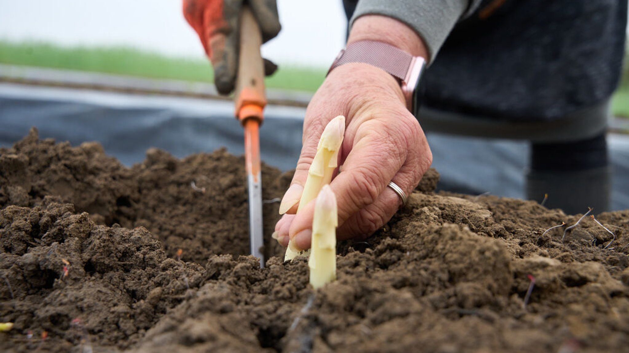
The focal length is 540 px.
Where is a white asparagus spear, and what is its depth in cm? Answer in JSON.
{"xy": [320, 169], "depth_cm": 34.3}
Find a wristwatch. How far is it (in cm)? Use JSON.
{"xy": [388, 64], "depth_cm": 45.3}
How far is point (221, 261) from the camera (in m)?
0.339
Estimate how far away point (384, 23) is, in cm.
47.4
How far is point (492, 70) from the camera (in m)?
0.702
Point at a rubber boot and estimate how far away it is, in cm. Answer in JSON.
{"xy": [572, 189], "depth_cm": 72.3}
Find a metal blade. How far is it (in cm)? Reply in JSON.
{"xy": [255, 187], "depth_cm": 50.9}
